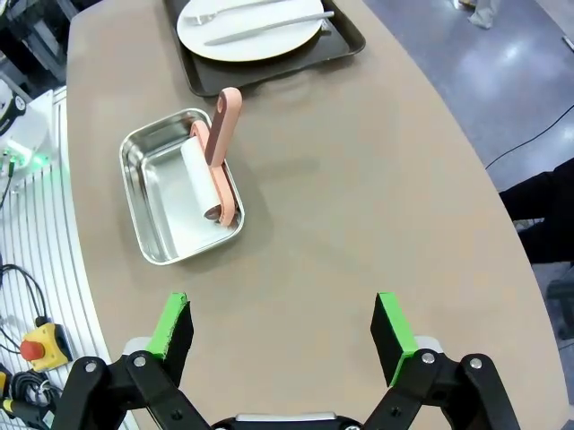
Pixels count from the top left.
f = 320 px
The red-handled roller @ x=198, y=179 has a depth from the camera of 37 cm.
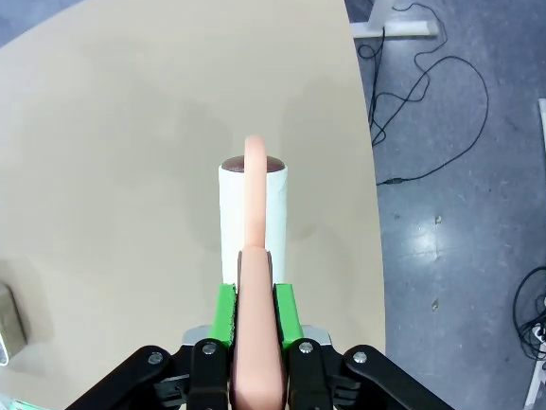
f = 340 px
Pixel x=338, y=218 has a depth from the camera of 33 cm.
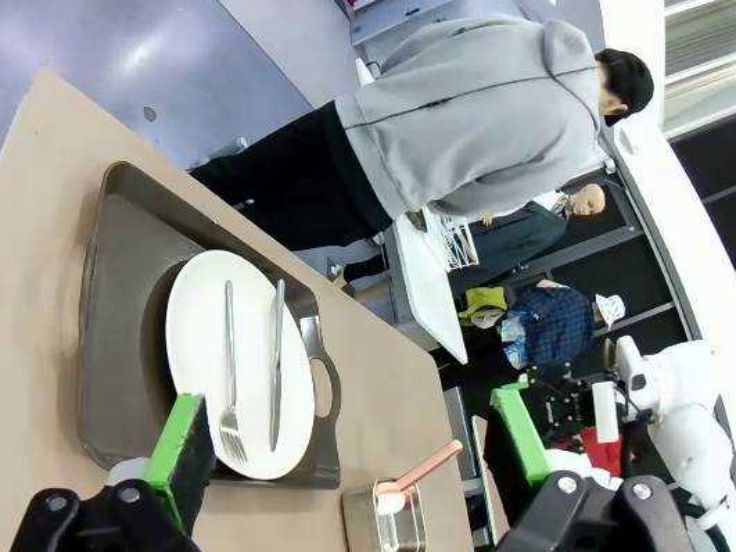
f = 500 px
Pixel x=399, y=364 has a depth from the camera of 105 cm.
